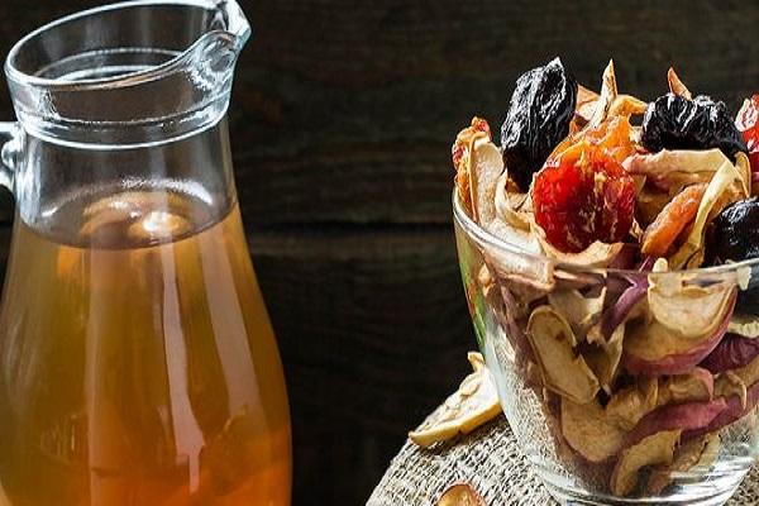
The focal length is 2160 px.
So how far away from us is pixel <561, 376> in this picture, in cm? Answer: 63.3
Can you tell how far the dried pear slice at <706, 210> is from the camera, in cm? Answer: 61.9
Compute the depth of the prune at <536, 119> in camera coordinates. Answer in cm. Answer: 66.0
